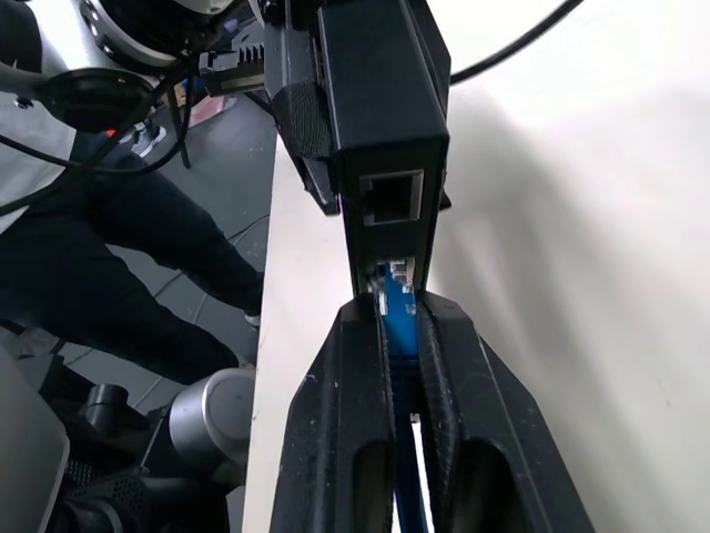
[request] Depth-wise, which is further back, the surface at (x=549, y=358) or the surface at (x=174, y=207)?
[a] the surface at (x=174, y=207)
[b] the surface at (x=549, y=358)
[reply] [a]
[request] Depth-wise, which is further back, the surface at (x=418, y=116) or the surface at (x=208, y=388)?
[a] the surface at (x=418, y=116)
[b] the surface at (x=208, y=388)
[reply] [b]
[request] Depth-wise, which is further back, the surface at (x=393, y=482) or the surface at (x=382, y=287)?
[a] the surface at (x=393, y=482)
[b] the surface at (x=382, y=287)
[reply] [b]
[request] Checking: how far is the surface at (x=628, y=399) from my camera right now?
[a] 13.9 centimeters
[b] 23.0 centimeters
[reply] [a]
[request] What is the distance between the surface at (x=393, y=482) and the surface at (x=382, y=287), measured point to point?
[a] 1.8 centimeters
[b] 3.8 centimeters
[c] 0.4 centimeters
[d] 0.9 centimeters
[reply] [b]
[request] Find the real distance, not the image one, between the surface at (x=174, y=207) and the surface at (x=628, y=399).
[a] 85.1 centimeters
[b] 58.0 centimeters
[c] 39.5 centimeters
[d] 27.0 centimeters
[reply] [a]
